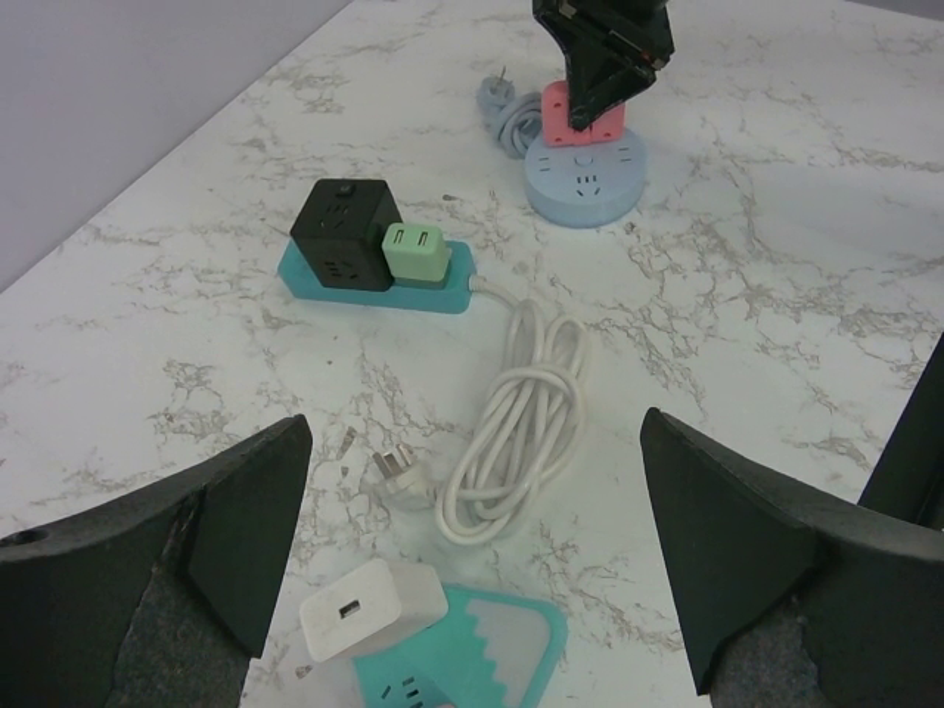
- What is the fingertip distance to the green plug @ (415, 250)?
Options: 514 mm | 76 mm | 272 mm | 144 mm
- 272 mm
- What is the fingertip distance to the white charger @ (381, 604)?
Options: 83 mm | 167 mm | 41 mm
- 167 mm
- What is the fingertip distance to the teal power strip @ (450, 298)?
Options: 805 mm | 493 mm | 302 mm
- 302 mm
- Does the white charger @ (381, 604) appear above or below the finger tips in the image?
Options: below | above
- below
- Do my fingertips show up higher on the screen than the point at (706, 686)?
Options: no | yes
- yes
